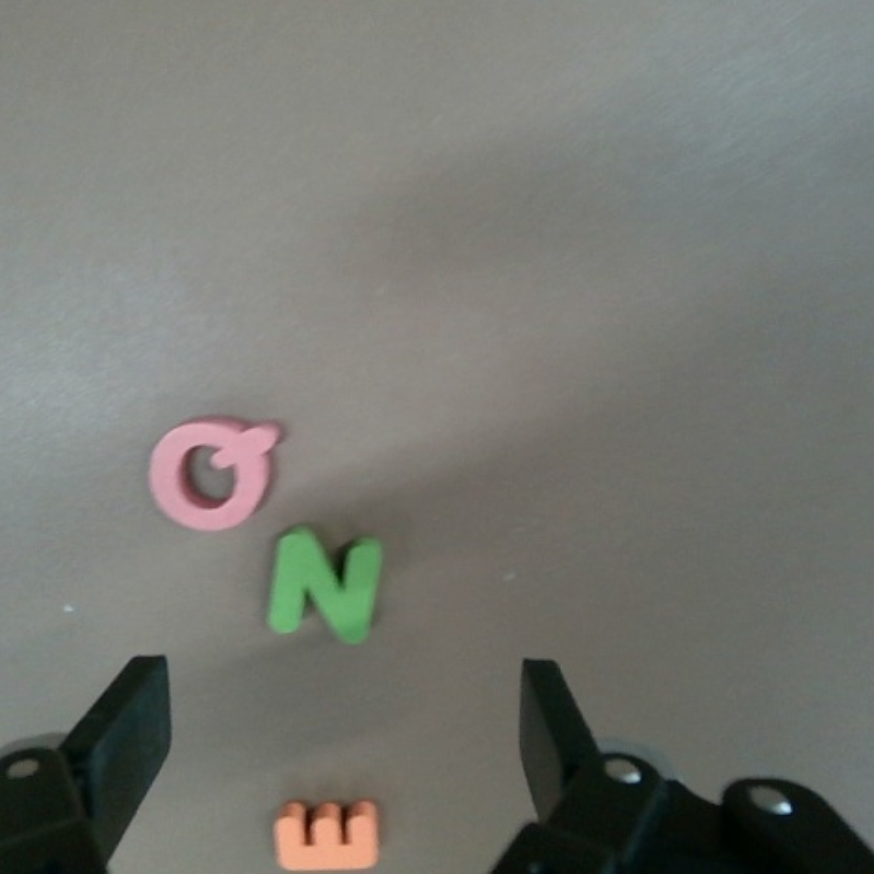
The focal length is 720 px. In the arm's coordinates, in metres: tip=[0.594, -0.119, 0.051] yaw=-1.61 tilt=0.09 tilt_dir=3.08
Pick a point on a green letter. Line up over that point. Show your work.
Green letter: at (305, 572)
Where the gripper would land: (353, 617)
Offset right in the picture ≈ -0.014 m
Offset up in the picture ≈ 0.014 m
Picture right, in the arm's axes = (cos(yaw), sin(yaw)) = (cos(-1.61), sin(-1.61)) = (-0.039, -0.999)
Picture up, in the arm's axes = (-sin(yaw), cos(yaw)) = (0.999, -0.039)
Move = offset right × picture right + offset up × picture up = -0.014 × (-0.039, -0.999) + 0.014 × (0.999, -0.039) = (0.015, 0.013) m
New position = tip + move = (0.594, -0.119) + (0.015, 0.013) = (0.609, -0.106) m
Distance to move = √(0.015² + 0.013²) = 0.01985 m
Lined up to begin with (within 0.02 m)? 0.01985 < 0.02, so yes
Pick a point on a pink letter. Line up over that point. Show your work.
Pink letter: at (244, 446)
Where the gripper would land: (353, 617)
Offset right in the picture ≈ -0.029 m
Offset up in the picture ≈ 0.053 m
Picture right, in the arm's axes = (cos(yaw), sin(yaw)) = (cos(-1.61), sin(-1.61)) = (-0.039, -0.999)
Picture up, in the arm's axes = (-sin(yaw), cos(yaw)) = (0.999, -0.039)
Move = offset right × picture right + offset up × picture up = -0.029 × (-0.039, -0.999) + 0.053 × (0.999, -0.039) = (0.054, 0.027) m
New position = tip + move = (0.594, -0.119) + (0.054, 0.027) = (0.648, -0.092) m
Distance to move = √(0.054² + 0.027²) = 0.060 m
Lined up to begin with (within 0.02 m)? 0.060 ≥ 0.02, so no
